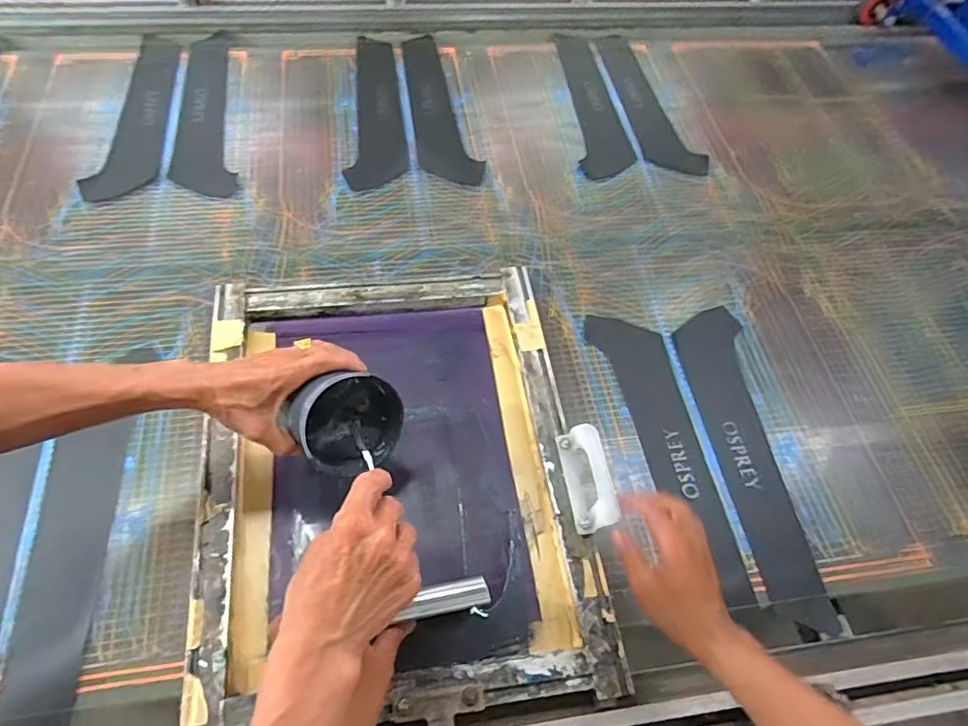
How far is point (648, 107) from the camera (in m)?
1.040
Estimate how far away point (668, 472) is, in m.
0.704
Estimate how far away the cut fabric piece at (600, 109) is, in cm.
102.9
